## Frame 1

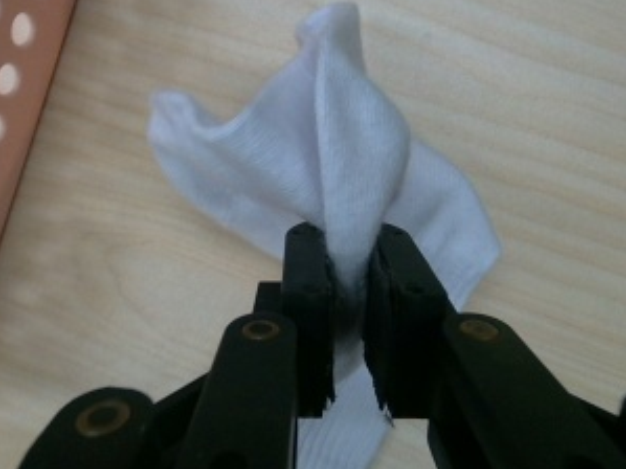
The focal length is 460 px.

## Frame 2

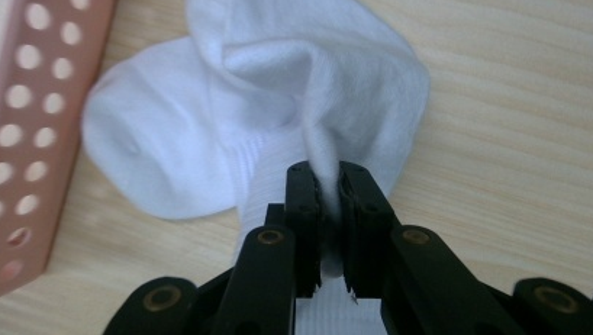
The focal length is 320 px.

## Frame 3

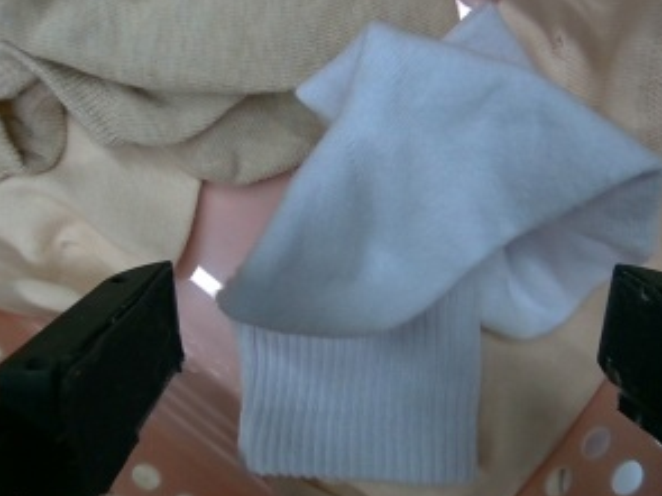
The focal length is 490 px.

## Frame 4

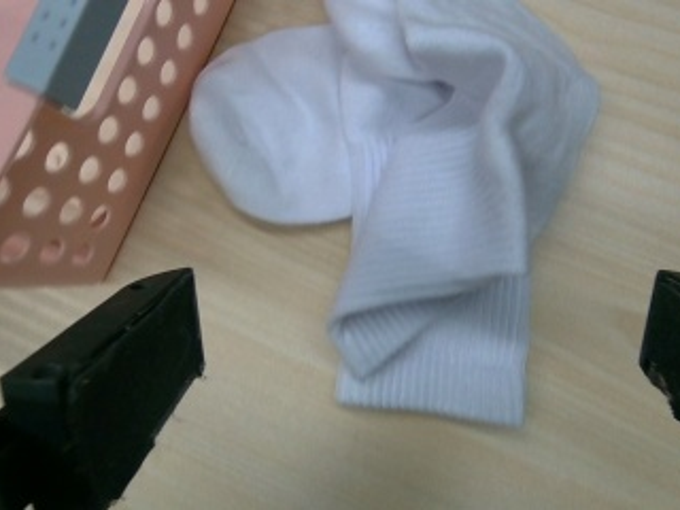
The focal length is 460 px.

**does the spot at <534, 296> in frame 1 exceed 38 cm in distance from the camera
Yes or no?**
no

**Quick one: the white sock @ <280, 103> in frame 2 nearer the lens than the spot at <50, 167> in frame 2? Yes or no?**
yes

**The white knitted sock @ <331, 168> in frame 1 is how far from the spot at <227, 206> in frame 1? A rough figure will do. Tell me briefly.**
Around 5 cm.

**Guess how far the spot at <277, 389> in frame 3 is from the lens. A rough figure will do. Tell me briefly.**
It's roughly 15 cm from the lens.

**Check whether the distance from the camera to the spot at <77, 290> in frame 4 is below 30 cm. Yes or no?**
yes

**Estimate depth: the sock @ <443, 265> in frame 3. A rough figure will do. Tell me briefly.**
Looks like 11 cm.

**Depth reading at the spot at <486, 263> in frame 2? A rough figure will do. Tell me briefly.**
Approximately 14 cm.

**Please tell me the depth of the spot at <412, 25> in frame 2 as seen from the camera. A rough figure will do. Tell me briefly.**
Roughly 14 cm.

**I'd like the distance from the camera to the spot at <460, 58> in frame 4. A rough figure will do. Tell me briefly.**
Around 16 cm.

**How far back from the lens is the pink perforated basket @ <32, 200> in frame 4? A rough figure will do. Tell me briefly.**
Around 14 cm.

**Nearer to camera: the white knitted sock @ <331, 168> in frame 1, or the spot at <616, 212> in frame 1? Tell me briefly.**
The white knitted sock @ <331, 168> in frame 1 is nearer the lens.

